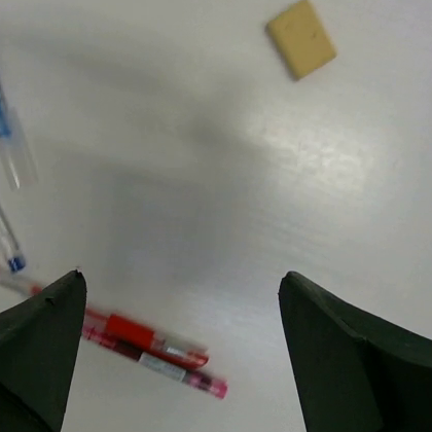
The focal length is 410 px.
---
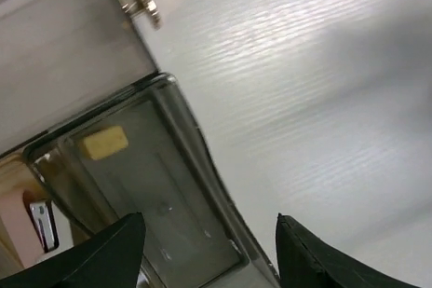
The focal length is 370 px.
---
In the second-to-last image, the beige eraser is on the right.
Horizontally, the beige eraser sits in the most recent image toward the left.
